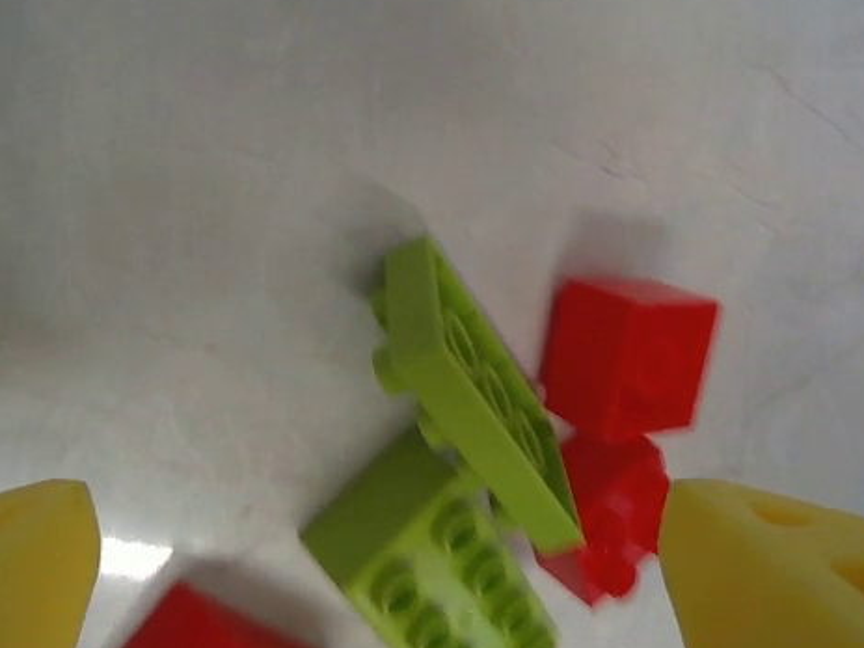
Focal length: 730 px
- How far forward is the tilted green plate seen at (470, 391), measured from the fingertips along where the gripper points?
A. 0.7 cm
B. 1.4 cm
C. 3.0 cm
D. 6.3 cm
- C. 3.0 cm
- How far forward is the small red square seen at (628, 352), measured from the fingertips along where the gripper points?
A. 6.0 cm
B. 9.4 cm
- A. 6.0 cm
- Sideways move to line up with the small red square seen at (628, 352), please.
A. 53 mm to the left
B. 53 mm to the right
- B. 53 mm to the right
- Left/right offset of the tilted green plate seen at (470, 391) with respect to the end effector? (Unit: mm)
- 15 mm to the right.
